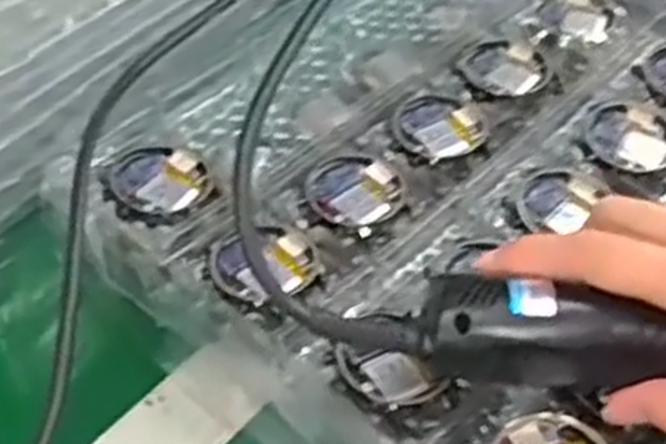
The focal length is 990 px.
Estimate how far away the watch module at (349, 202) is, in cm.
45.1
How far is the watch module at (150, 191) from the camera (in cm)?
44.4
